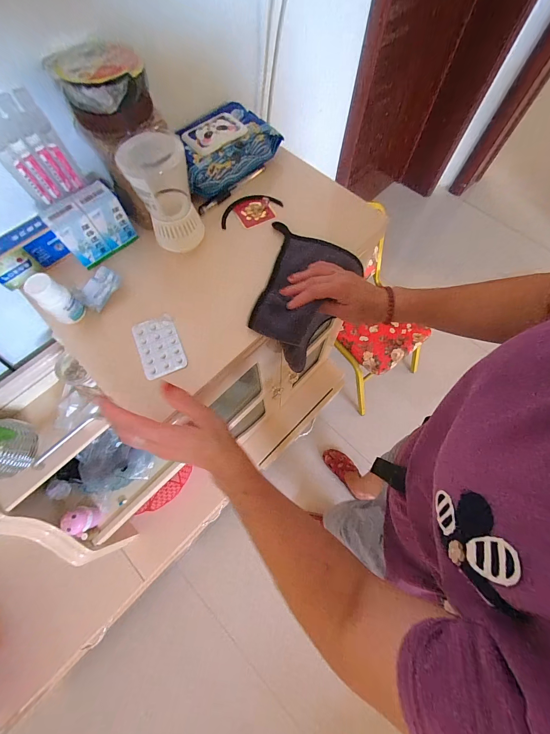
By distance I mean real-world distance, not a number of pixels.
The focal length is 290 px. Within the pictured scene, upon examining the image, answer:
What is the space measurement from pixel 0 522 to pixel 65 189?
543mm

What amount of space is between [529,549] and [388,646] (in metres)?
0.147

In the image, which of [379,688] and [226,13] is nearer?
[379,688]

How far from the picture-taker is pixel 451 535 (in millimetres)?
201

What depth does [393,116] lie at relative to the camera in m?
1.111

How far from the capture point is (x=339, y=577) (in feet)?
0.877

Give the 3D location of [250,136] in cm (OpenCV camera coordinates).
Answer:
(-3.8, -36.2, 45.7)

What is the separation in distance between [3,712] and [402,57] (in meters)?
1.913

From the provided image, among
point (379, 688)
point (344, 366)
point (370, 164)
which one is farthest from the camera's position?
point (370, 164)

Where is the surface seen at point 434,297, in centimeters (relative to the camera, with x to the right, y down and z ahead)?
(20.4, -8.9, 37.2)

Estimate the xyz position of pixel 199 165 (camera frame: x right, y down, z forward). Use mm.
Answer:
(-115, -305, 440)

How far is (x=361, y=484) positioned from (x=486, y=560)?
3.101 feet

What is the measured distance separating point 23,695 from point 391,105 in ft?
6.563

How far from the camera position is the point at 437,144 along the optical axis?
4.465 feet

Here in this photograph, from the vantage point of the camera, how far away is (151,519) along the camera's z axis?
2.760 feet

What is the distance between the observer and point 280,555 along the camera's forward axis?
11.00 inches

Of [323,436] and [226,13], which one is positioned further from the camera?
[323,436]

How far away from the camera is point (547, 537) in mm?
149

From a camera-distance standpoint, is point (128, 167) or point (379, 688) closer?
point (379, 688)

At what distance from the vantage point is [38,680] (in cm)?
71.8

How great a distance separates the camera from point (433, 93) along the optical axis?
1071mm

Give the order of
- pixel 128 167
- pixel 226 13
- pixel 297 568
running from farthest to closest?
pixel 226 13
pixel 128 167
pixel 297 568

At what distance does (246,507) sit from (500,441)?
0.228 m
